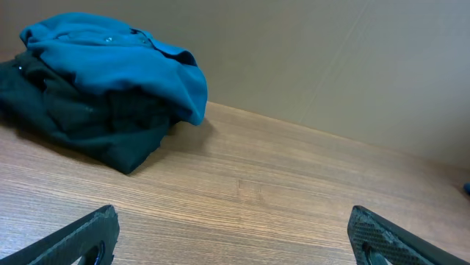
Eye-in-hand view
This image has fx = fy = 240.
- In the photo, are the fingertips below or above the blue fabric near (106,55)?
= Below
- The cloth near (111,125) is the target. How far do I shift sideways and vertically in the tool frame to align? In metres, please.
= 0.169 to the left / 0.062 down
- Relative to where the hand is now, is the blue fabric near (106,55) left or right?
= left
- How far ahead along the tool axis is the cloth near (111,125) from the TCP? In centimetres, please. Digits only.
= 22.5
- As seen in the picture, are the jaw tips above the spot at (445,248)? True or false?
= True
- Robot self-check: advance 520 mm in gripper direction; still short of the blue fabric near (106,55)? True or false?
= False
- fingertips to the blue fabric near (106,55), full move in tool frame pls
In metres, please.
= 0.174 to the left / 0.025 up / 0.262 forward
